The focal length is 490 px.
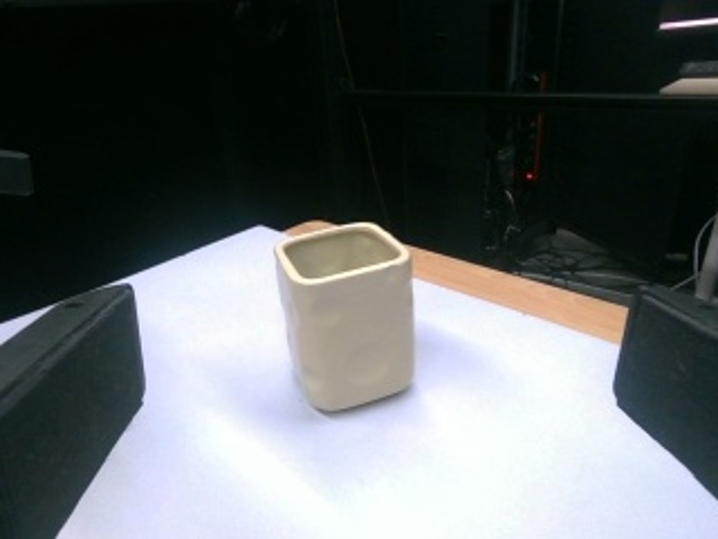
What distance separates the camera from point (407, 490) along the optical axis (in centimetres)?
28.3

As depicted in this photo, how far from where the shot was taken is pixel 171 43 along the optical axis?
1233mm

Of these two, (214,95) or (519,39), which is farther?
(519,39)

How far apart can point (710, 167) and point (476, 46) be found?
819 mm

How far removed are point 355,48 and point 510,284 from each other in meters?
1.168

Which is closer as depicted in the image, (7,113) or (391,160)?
(7,113)

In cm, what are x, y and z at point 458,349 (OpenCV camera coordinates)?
(8.2, 6.6, 41.2)

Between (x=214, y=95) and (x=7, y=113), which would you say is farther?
(x=214, y=95)

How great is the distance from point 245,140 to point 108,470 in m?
1.285

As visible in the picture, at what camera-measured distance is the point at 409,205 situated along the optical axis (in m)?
1.626

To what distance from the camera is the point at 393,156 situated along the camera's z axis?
5.147ft

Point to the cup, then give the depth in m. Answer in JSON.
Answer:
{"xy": [346, 315], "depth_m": 0.306}

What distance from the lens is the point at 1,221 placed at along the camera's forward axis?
1.039m

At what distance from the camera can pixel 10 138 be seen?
1.019 meters

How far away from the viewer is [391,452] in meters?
0.311

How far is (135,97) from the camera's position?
1197 millimetres

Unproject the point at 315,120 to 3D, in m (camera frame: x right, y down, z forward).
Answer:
(-0.143, -0.482, 1.568)

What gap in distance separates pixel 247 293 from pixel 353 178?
1.189 m
